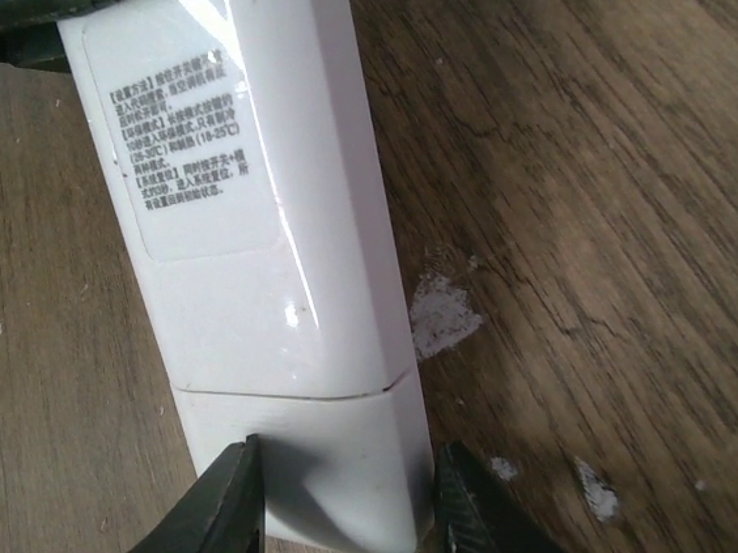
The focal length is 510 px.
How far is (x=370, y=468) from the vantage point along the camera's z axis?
0.291 feet

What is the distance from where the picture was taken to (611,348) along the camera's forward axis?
0.299 feet

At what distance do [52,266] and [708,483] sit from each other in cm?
20.4

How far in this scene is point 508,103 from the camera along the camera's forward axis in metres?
0.108

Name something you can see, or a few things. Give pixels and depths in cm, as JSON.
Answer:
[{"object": "remote", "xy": [241, 225], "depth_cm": 8.7}]

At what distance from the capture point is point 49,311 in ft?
0.599

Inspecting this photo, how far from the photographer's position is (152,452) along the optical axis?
0.475 ft

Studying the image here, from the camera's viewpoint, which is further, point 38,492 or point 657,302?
point 38,492

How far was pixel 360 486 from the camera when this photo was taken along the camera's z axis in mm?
90

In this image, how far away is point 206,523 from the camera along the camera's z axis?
2.51 inches

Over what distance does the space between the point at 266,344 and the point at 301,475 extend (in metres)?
0.026

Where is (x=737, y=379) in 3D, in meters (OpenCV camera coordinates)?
(0.059, 0.017, 0.081)

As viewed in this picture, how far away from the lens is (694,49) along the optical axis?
92 mm

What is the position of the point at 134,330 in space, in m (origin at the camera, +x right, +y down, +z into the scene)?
(-0.073, 0.017, 0.157)

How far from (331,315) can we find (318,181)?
0.87 inches

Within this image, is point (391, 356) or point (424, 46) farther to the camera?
point (424, 46)

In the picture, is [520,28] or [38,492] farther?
[38,492]

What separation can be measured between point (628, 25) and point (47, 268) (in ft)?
0.645
